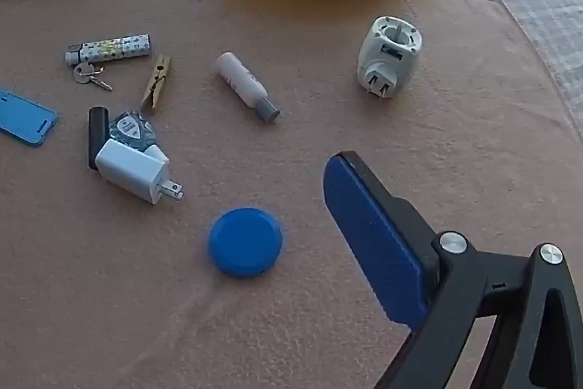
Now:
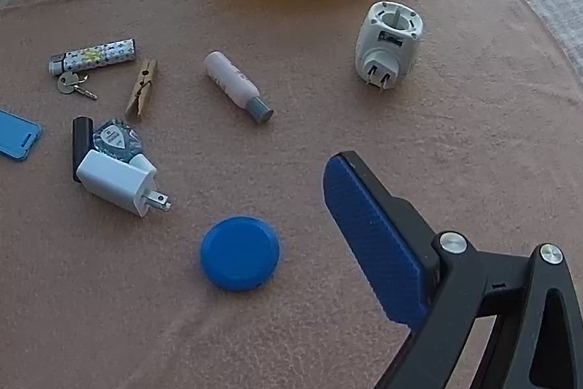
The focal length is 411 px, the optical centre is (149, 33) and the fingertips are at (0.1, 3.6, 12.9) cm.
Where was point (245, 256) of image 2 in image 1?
[250, 245]
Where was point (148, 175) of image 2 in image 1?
[164, 166]
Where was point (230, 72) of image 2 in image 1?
[241, 73]
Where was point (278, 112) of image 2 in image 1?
[284, 113]
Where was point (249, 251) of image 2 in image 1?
[254, 240]
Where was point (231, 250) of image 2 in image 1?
[237, 239]
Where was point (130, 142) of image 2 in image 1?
[145, 133]
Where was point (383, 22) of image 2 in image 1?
[385, 35]
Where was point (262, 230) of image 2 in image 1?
[267, 221]
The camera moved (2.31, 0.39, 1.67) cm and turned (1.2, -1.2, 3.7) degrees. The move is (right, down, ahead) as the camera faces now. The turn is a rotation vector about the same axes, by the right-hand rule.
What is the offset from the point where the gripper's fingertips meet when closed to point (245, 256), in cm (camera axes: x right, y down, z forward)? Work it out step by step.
In image 1: (250, 245)
Lens distortion: too large to triangulate
Depth: about 21.8 cm
Right of the camera: about 5.8 cm
Down from the camera: about 13.5 cm
Offset = (right, down, depth) - fingertips = (5.8, 13.5, 21.8) - (0.1, 3.6, 12.9) = (5.7, 9.9, 8.9) cm
Between the fingers? no
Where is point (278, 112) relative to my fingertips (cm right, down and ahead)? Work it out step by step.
In image 1: (284, 113)
Lens distortion: too large to triangulate
Depth: about 30.4 cm
Right of the camera: about 10.0 cm
Down from the camera: about 6.2 cm
Offset = (right, down, depth) - fingertips = (10.0, 6.2, 30.4) - (0.1, 3.6, 12.9) = (9.9, 2.6, 17.5) cm
Between the fingers? no
